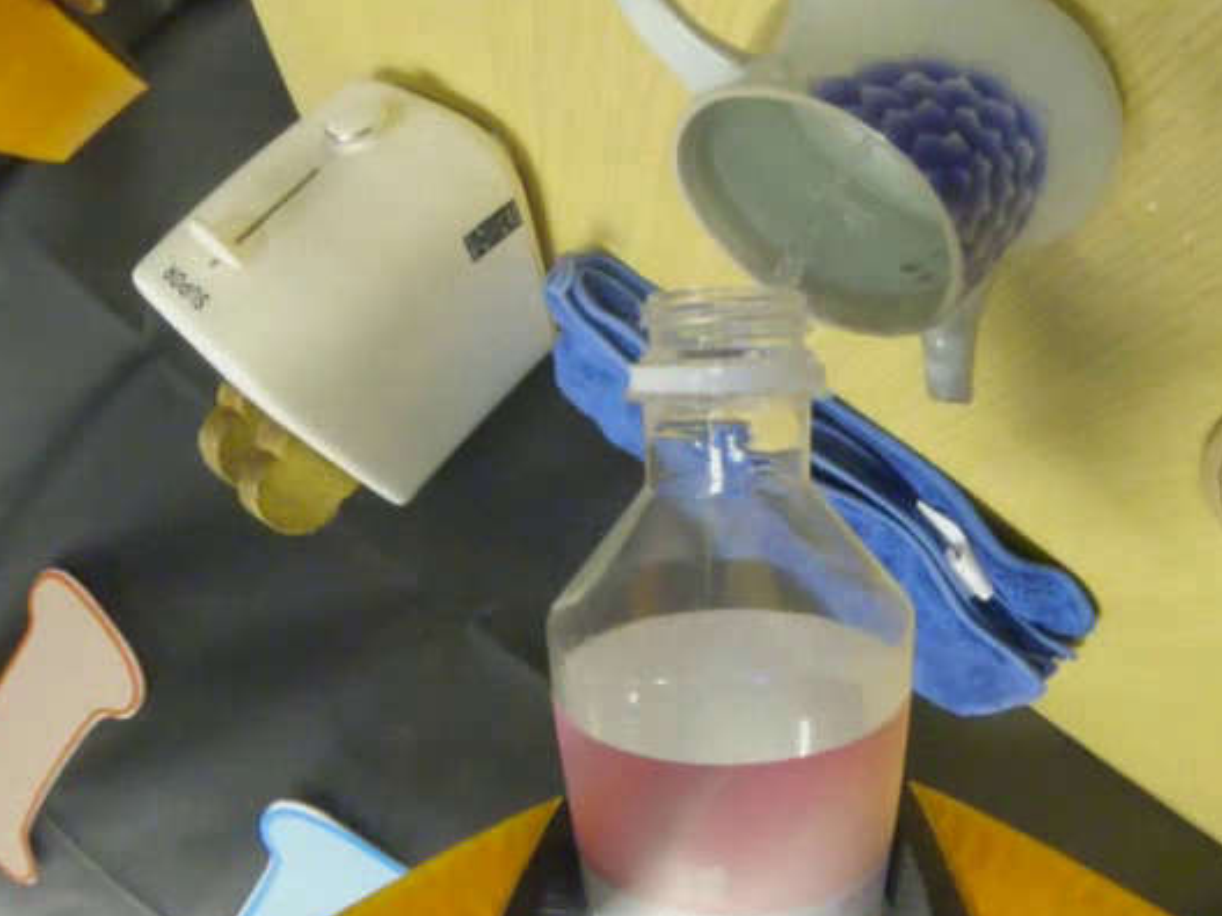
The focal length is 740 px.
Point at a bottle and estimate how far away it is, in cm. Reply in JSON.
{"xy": [729, 615], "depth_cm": 9.9}
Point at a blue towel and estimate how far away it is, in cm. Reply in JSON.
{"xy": [998, 604], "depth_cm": 35.2}
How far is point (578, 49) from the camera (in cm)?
22.7
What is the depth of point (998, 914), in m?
0.09
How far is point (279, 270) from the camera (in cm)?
24.9
